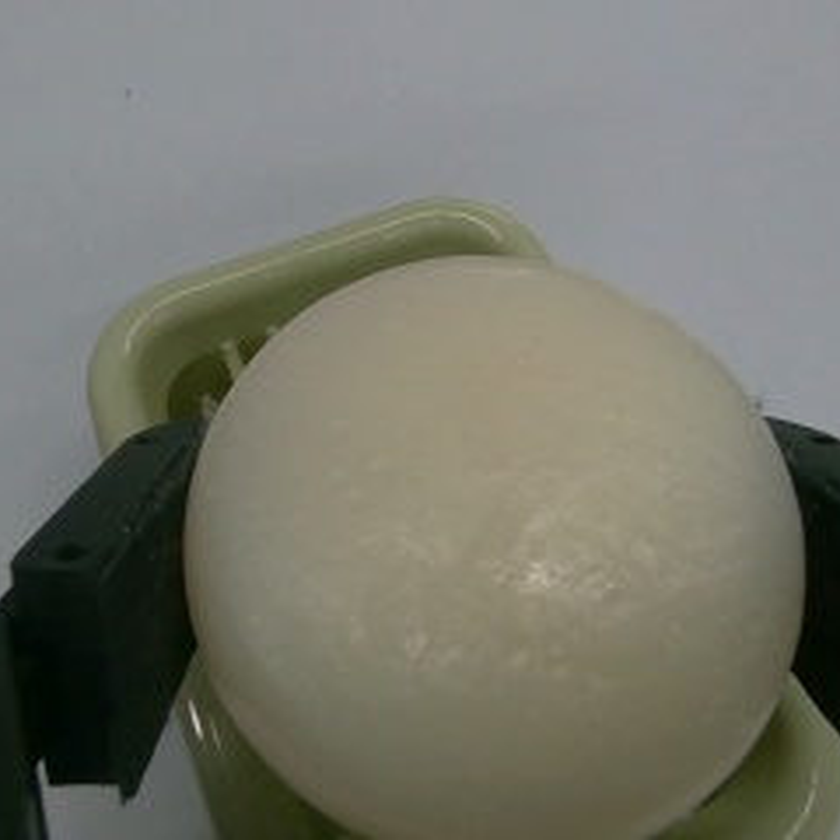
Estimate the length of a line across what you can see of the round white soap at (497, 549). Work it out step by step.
Actual size ~ 6.1 cm
Edges: (187, 549), (799, 549)
Size in pixels = 799 - 187 = 612 px
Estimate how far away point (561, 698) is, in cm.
6.3
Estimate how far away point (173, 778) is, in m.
0.13
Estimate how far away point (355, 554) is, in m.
0.07
